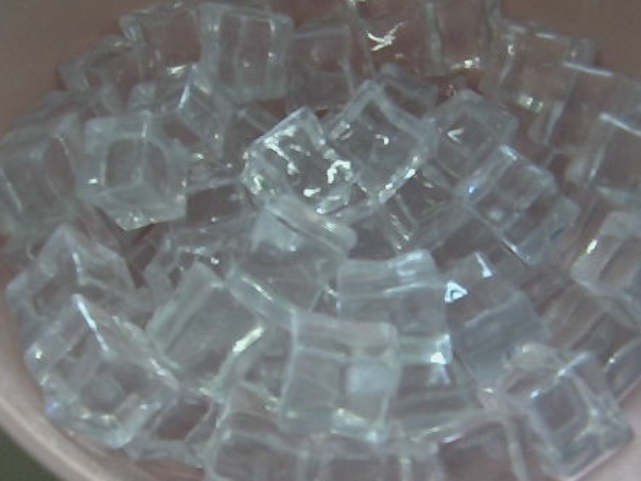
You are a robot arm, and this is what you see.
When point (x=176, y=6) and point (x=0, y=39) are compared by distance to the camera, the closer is point (x=0, y=39).
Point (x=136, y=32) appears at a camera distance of 22.0 centimetres.
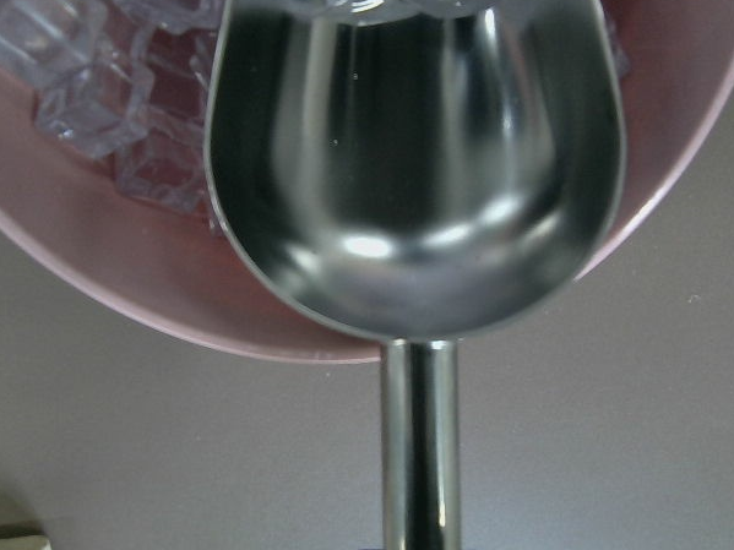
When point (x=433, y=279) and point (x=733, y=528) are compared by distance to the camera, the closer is point (x=433, y=279).
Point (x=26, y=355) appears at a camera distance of 23.0 centimetres.
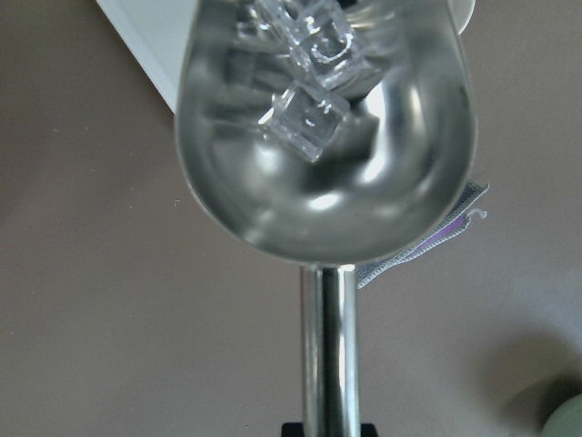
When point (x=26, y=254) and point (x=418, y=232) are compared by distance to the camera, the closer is point (x=418, y=232).
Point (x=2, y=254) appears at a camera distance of 31.2 centimetres.
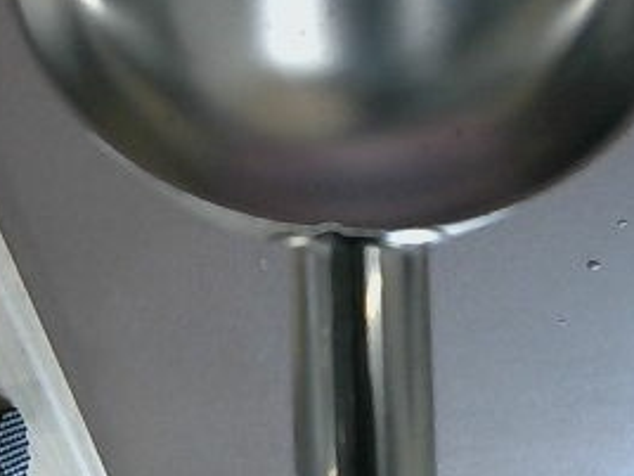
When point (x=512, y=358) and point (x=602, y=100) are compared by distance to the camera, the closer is point (x=602, y=100).
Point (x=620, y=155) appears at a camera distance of 39.1 centimetres.
